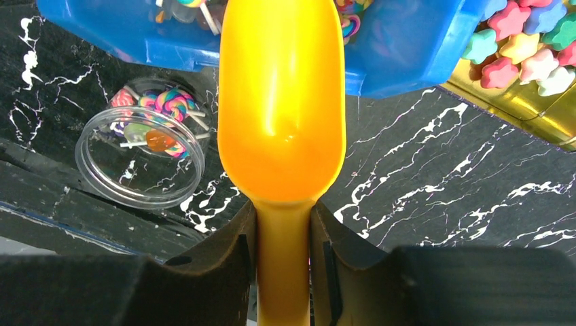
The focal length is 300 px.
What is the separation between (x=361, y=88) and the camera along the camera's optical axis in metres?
0.178

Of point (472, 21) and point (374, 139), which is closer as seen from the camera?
point (472, 21)

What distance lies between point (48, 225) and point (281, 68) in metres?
0.334

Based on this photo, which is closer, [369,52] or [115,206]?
[369,52]

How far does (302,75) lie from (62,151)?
24.5 centimetres

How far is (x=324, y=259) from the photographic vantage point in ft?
0.252

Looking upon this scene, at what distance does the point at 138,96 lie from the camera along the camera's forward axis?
226mm

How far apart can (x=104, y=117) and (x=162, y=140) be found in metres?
0.052

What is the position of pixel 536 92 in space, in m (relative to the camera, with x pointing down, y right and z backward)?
(-0.061, 0.203, -0.238)

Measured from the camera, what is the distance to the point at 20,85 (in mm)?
227

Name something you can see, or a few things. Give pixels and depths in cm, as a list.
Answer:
- gold tray (516, 101): 24.4 cm
- orange scoop (282, 101): 15.3 cm

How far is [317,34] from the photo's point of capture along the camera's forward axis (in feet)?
0.479

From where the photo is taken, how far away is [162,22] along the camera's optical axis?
0.170m

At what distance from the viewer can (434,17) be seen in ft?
0.372

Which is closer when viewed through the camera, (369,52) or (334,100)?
(334,100)

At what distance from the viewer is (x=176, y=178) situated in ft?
0.958

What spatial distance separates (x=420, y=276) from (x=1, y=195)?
0.410 metres

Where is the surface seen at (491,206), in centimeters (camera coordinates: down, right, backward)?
(4.6, 23.3, -33.5)
